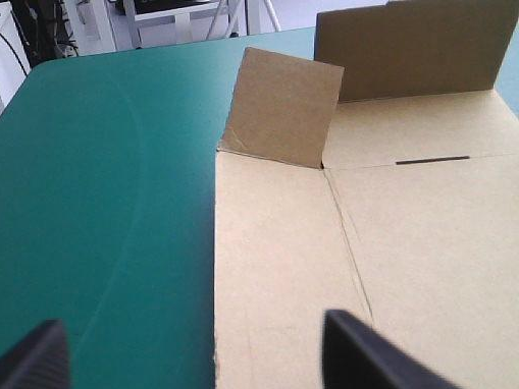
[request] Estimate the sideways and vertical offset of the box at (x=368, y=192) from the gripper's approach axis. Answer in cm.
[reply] Go 15.1cm to the right and 5.7cm down.
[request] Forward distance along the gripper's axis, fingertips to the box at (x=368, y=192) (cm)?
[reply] Looks like 30.1cm.
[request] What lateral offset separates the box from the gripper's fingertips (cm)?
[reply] It comes to 15.1cm to the right.
